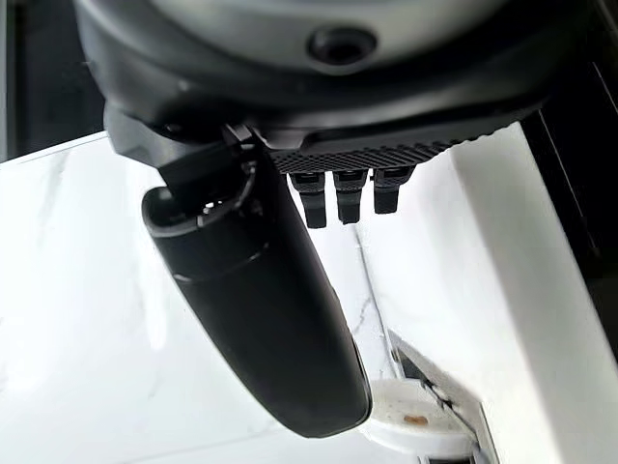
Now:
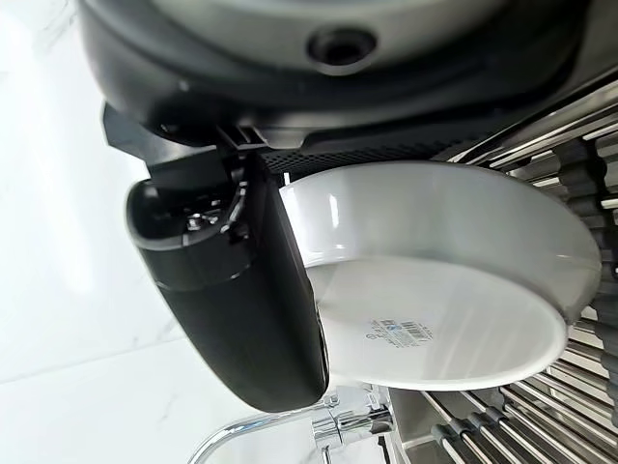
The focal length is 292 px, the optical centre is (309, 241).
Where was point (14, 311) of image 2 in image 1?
[174, 398]
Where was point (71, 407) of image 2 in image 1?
out of view
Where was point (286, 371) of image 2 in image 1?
on the gripper
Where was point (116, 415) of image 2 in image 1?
out of view
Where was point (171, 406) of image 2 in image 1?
out of view
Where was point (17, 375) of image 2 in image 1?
[172, 445]
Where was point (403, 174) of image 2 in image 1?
[441, 429]
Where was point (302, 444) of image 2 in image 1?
out of view
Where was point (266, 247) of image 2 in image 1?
on the gripper
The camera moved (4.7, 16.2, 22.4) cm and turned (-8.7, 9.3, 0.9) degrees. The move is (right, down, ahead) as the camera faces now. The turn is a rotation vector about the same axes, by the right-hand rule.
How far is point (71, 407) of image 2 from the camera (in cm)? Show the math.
In image 1: out of view, so can't triangulate
Depth by eye ≈ 47.6 cm
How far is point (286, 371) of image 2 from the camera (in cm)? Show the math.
In image 1: it moves with the camera, so can't triangulate
Depth by eye ≈ 8.0 cm
